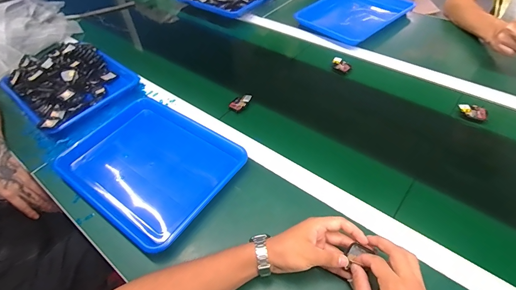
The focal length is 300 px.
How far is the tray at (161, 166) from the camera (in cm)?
59.9
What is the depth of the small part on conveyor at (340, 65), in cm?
77.3
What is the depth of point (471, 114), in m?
0.63
